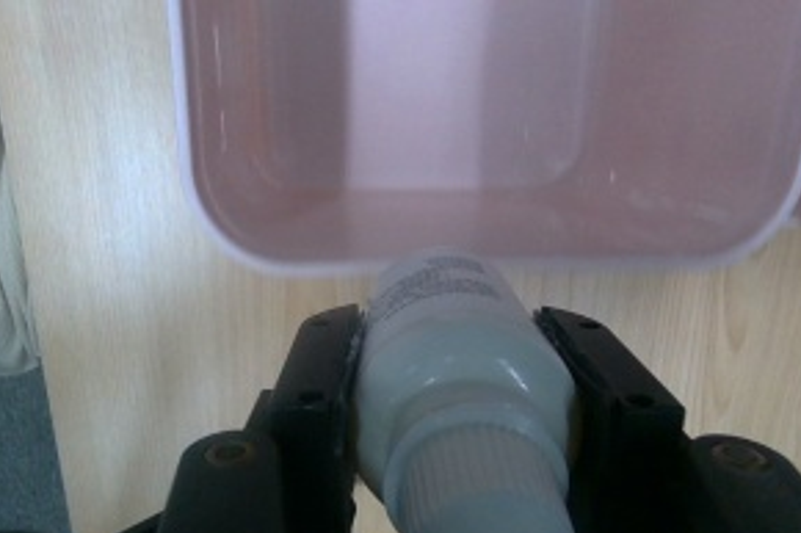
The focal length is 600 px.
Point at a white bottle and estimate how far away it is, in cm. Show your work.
Location: (465, 379)
Edges: (360, 456), (564, 453)
Apparent span = sqrt((564 - 360)^2 + (456 - 453)^2) = 204 px
Real span: about 2.6 cm
Distance from the camera = focal length * real span / apparent span = 600 * 2.6 / 204 = 7.6 cm
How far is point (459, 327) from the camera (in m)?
0.079
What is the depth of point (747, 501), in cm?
6.2
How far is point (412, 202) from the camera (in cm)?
26.8
